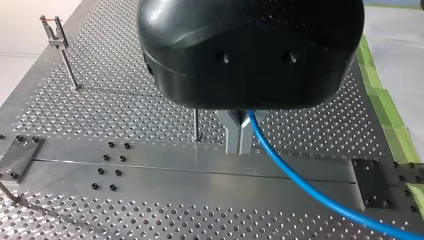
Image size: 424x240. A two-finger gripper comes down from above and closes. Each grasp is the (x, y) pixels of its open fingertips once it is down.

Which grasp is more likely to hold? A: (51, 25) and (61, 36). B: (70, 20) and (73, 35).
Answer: A

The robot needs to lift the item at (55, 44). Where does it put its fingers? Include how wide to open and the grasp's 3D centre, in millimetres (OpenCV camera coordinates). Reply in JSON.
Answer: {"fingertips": [[40, 34], [66, 26]], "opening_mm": 47, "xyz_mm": [-290, -174, 551]}

